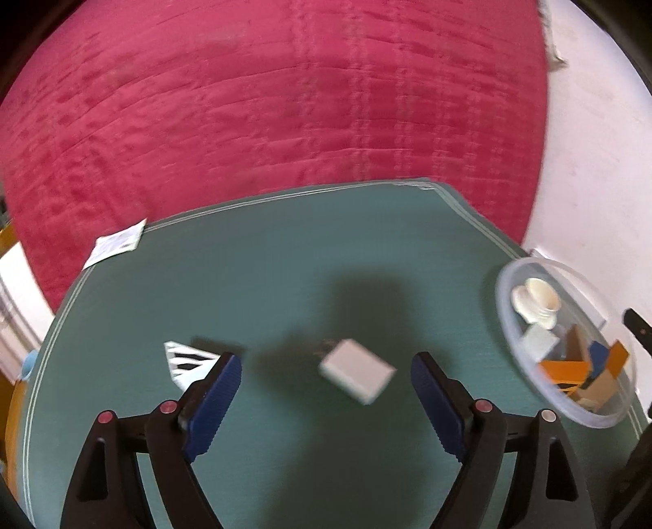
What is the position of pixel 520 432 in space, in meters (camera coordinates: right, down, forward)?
(0.065, 0.050, 0.055)

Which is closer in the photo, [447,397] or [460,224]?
[447,397]

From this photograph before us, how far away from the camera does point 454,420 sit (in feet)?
0.219

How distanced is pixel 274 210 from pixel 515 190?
71.4 centimetres

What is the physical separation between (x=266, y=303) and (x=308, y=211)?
0.204 m

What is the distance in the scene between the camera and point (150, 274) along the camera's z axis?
294mm

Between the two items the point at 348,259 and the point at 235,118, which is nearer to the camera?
the point at 348,259

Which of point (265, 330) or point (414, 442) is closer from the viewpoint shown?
point (414, 442)

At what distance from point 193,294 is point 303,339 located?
0.146m

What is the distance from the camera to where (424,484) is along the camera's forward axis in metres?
0.115

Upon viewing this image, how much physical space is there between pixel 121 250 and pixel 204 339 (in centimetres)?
32.4

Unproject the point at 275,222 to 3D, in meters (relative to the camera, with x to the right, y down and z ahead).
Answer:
(-0.080, -0.095, 0.368)

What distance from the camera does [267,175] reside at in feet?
1.483

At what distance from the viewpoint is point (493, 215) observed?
0.614 m

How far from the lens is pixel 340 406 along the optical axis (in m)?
0.165

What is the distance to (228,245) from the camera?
0.329m

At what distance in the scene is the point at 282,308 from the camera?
0.238 metres
